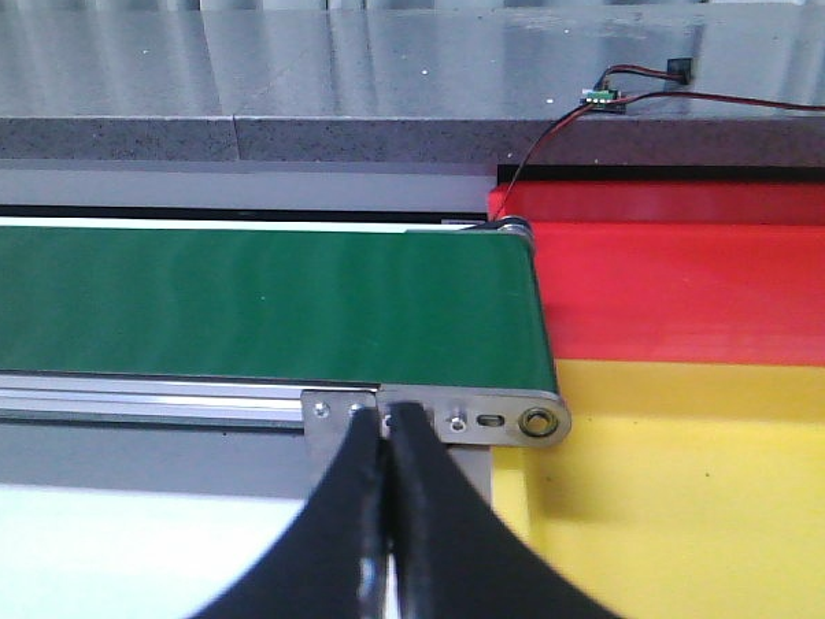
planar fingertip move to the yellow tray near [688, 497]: Right 138 mm; down 137 mm.
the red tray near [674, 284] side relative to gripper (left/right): Right.
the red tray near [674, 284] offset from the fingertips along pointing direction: 353 mm.
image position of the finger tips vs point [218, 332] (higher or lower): Lower.
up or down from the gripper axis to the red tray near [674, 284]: Down.
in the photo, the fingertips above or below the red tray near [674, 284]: Below.
